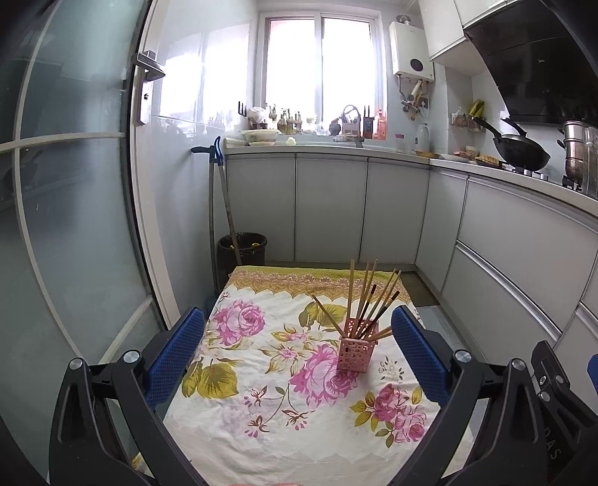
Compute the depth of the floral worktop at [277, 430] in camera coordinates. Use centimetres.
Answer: 30.8 cm
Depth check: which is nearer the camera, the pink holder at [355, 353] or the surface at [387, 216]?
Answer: The pink holder at [355, 353]
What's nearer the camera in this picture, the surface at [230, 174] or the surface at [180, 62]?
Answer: The surface at [180, 62]
